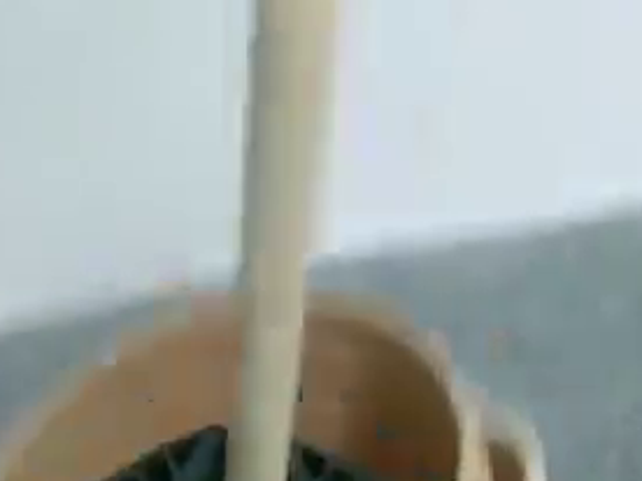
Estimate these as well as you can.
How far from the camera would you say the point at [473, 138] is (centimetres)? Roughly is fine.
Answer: 45 centimetres
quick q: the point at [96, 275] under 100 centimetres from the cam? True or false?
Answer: true
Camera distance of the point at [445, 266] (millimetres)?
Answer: 470 millimetres
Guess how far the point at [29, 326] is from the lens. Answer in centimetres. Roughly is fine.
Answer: 51 centimetres
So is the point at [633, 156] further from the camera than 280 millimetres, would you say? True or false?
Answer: true
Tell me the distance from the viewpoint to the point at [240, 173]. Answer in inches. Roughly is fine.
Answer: 18 inches
